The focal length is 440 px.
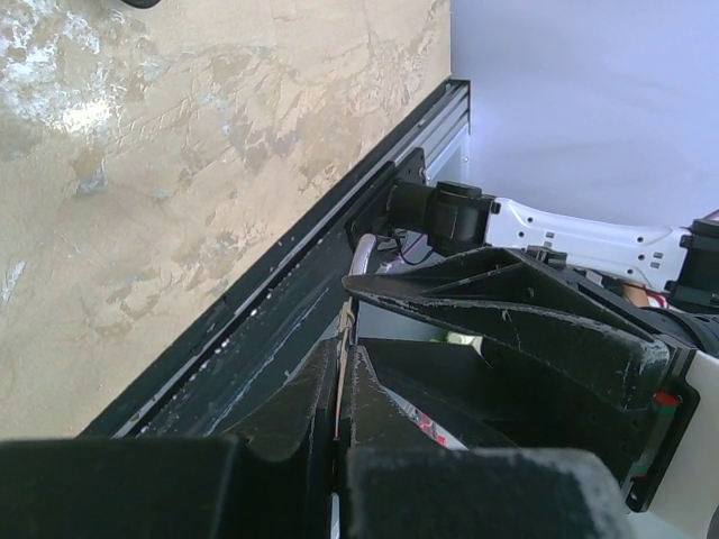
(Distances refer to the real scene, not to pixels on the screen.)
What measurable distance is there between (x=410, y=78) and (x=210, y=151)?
1.121ft

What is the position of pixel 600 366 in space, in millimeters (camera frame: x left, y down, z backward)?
(-73, 29, -136)

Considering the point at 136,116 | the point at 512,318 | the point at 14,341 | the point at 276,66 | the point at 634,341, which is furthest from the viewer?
the point at 276,66

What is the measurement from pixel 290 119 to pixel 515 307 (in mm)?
311

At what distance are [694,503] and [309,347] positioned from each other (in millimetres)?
418

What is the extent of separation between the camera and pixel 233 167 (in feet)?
1.174

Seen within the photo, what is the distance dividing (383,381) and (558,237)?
359mm

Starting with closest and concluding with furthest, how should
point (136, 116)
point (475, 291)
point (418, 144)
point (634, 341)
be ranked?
point (634, 341), point (475, 291), point (136, 116), point (418, 144)

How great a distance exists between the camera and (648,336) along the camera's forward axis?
136 mm

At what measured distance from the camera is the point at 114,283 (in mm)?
295

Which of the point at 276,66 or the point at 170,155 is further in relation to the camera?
the point at 276,66

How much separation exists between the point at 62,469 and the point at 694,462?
170mm

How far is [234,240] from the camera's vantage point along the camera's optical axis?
381mm

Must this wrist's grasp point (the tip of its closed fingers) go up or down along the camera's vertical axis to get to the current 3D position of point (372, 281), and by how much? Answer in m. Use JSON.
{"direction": "up", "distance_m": 0.021}

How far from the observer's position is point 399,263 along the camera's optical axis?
659 mm

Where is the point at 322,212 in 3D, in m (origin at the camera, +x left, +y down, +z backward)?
(0.049, -0.067, -0.485)

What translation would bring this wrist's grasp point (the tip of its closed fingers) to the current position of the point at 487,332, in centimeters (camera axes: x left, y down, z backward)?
(-5.4, -0.2, -1.9)

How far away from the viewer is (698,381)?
13.6cm

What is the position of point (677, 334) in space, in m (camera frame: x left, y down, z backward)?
(-0.113, 0.022, -0.157)

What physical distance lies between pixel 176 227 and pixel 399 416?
29.2cm

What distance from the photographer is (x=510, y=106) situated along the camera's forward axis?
2.394ft

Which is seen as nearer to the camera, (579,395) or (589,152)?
(579,395)

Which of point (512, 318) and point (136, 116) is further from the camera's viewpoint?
point (136, 116)

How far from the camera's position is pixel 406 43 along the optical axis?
54.1cm

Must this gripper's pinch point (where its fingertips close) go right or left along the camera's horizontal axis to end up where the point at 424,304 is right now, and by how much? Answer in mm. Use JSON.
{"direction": "right", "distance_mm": 31}

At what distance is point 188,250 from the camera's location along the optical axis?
0.341 meters

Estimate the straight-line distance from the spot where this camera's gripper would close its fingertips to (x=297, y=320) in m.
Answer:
0.346
